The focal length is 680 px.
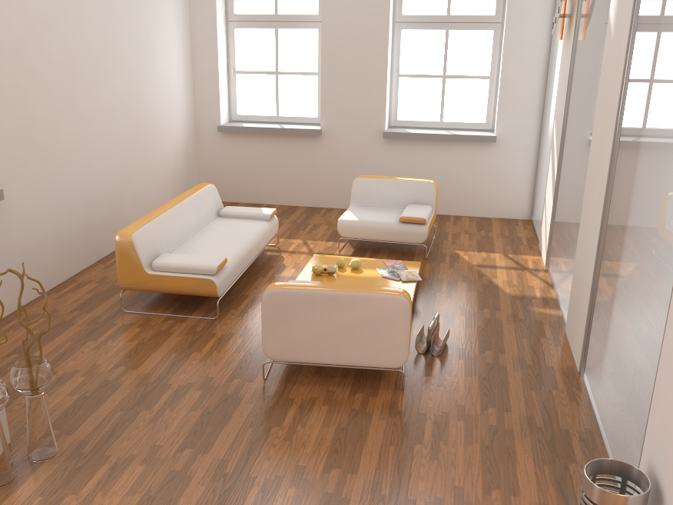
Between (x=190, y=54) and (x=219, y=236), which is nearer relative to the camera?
(x=219, y=236)

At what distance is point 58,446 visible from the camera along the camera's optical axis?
3604mm

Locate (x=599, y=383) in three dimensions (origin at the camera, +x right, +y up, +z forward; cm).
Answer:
(153, -77, 399)

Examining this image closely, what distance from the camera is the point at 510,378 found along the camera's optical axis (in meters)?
4.45

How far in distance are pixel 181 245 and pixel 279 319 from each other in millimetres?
2039

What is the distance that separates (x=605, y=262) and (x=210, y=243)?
329cm

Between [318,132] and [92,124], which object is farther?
[318,132]

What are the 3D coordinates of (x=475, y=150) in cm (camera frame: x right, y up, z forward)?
(167, 122, 823)

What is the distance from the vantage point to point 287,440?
12.2ft

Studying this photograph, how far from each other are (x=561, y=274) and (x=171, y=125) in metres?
4.81

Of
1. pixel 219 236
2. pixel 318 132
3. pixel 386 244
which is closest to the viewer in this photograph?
pixel 219 236

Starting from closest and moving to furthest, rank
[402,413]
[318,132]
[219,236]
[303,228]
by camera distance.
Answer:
[402,413]
[219,236]
[303,228]
[318,132]

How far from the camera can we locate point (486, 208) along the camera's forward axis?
331 inches

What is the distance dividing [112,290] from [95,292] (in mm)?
139

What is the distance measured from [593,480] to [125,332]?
3432mm

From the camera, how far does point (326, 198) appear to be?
8.75 m

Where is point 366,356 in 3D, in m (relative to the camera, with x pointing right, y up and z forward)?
(0.19, -0.64, 4.18)

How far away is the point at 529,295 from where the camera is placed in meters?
5.90

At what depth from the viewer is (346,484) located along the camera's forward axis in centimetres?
336

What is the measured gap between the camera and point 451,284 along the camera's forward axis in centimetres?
614

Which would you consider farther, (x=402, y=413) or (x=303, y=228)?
(x=303, y=228)

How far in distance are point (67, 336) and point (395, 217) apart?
134 inches

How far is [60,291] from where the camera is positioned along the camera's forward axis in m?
5.79
